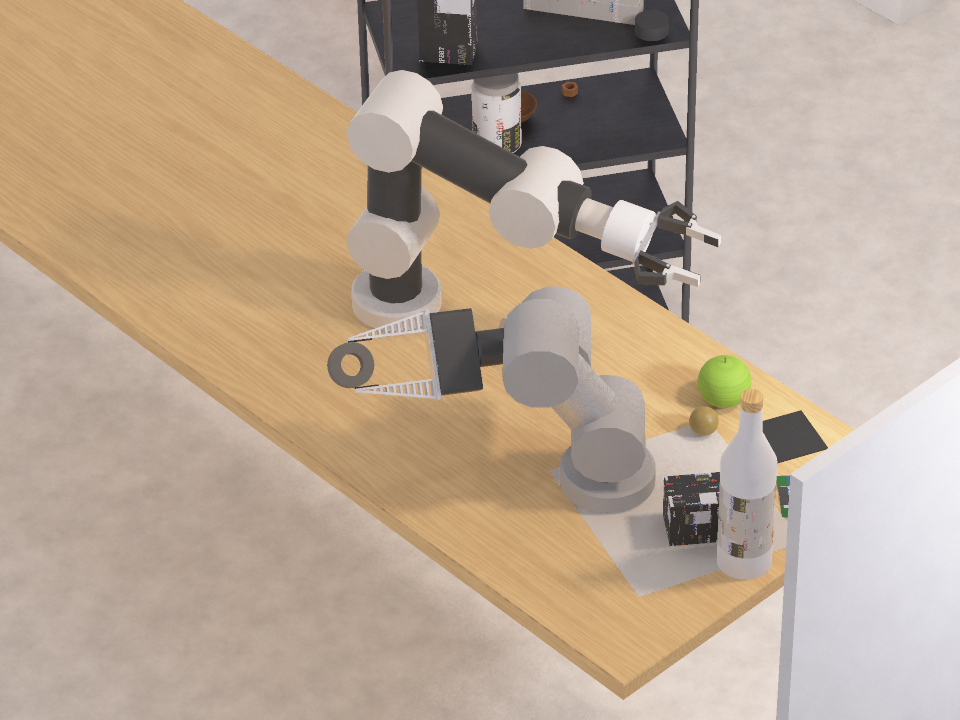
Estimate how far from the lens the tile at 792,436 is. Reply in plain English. 487 centimetres from the camera.
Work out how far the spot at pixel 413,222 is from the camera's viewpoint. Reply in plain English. 498 centimetres, roughly.
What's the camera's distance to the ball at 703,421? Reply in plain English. It's 485 centimetres away.
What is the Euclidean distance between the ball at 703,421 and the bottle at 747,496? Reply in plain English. About 32 centimetres apart.
